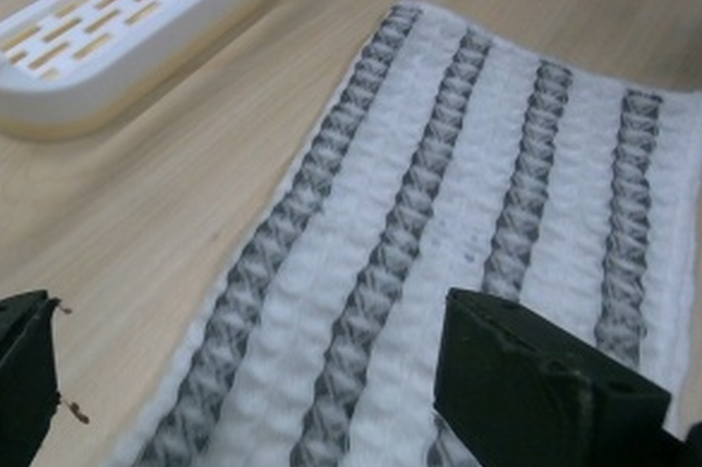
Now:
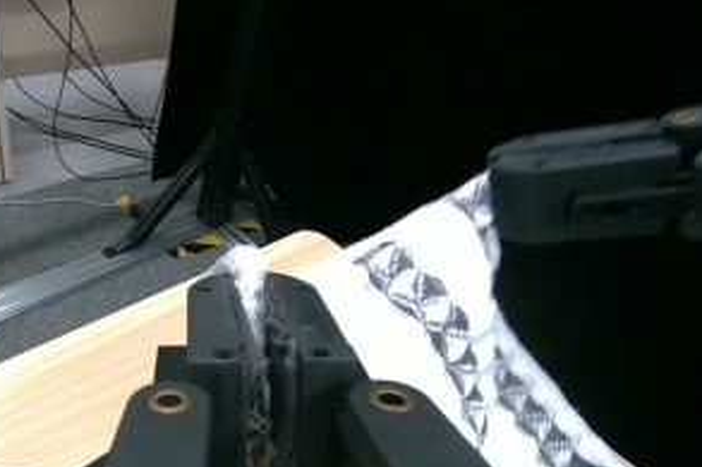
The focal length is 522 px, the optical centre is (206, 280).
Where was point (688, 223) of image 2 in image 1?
moved
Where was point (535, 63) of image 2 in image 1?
out of view
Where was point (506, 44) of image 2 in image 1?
out of view
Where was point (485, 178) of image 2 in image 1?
moved
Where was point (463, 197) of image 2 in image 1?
moved
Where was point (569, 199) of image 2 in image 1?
moved
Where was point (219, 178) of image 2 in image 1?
out of view
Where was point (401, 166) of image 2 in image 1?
out of view
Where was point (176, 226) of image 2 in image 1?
out of view
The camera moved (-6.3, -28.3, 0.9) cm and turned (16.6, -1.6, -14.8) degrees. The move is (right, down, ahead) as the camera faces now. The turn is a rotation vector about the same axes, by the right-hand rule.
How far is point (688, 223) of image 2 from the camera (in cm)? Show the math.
In image 1: it moved, so can't triangulate
Depth ≈ 12.8 cm
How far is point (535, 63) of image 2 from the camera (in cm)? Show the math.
In image 1: out of view, so can't triangulate
Depth ≈ 86.2 cm
